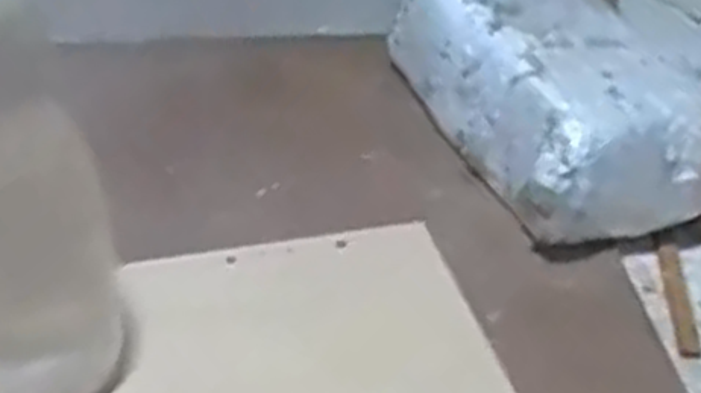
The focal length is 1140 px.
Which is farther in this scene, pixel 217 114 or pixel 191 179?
pixel 217 114

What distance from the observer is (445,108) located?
826mm

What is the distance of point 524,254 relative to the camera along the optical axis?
2.522ft

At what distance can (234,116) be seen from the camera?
84.1 cm

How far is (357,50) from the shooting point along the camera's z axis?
921mm

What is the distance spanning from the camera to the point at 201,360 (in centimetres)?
60.3

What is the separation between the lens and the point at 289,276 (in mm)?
643

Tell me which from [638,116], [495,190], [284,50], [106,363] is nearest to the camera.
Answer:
[106,363]

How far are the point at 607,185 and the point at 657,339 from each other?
9.9 centimetres

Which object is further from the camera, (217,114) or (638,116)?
(217,114)

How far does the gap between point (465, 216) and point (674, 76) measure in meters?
0.163

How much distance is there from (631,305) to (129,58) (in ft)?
1.564

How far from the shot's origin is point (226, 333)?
2.027 feet

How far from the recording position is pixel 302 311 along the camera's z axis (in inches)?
25.01

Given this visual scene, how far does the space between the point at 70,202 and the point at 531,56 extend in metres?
0.361

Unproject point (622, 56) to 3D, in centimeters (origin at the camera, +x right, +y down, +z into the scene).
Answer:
(17.5, -9.0, 75.4)

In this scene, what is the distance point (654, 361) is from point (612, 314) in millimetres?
43

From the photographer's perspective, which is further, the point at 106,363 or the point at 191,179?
the point at 191,179

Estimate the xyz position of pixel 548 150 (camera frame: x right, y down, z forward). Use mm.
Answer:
(120, -28, 710)

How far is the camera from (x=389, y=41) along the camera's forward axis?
0.905 m

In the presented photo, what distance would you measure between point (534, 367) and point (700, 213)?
0.177 metres

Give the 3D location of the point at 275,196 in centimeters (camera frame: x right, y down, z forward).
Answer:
(-5.2, 0.0, 78.2)

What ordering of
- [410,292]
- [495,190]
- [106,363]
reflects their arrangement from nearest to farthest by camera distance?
1. [106,363]
2. [410,292]
3. [495,190]
